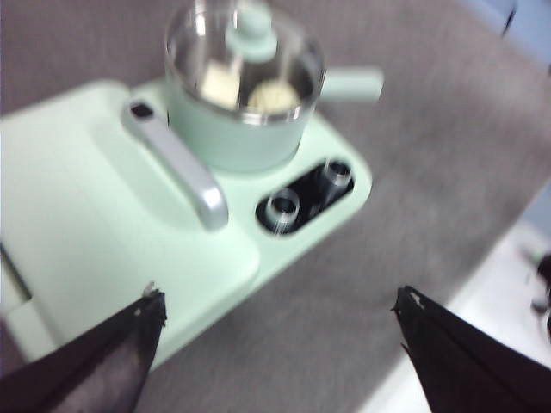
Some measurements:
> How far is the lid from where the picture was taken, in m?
0.36
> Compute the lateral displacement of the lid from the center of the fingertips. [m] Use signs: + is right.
-0.04
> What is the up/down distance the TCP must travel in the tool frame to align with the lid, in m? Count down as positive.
-0.07
